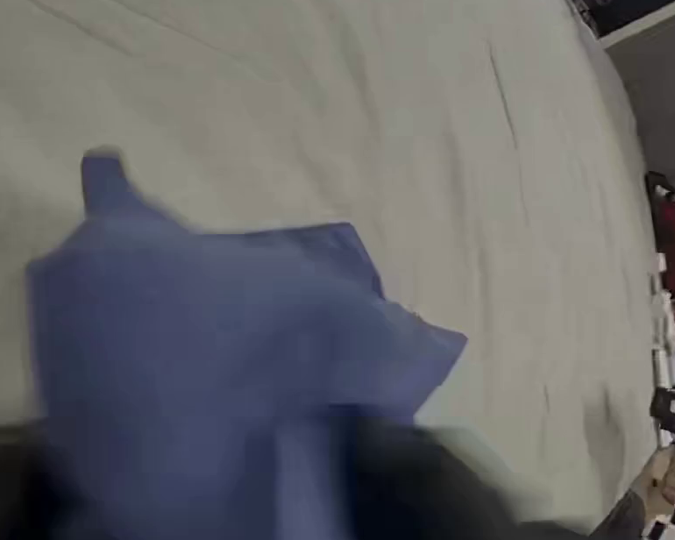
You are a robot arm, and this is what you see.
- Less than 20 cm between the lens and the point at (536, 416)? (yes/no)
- No.
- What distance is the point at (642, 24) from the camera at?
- Approx. 133.8 cm.
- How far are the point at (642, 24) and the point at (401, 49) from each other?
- Approx. 151.8 cm.
